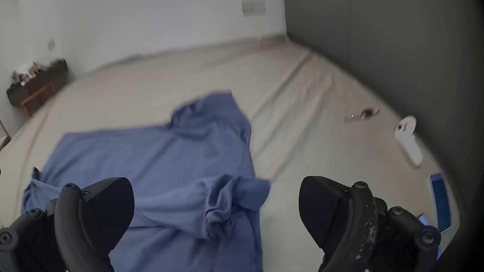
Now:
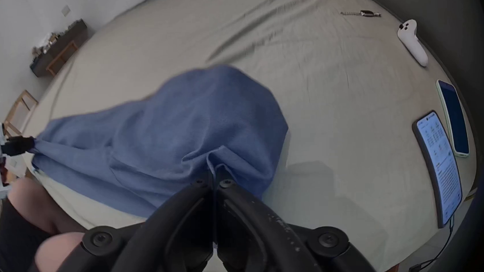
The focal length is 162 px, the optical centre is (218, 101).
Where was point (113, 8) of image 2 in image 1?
[97, 58]
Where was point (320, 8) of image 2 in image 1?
[324, 113]
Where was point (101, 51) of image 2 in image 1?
[79, 117]
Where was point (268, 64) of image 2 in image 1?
[284, 209]
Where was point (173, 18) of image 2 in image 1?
[162, 104]
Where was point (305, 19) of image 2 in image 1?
[313, 134]
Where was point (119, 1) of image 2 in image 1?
[104, 52]
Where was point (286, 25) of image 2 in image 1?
[296, 147]
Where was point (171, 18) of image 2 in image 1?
[160, 102]
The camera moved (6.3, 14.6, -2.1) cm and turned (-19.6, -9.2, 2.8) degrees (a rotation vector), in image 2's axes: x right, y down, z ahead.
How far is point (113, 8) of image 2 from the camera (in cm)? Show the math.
In image 1: (97, 58)
Lens distortion: too large to triangulate
Depth ≈ 125.8 cm
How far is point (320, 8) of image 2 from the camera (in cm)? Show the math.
In image 1: (324, 113)
Lens distortion: too large to triangulate
Depth ≈ 32.8 cm
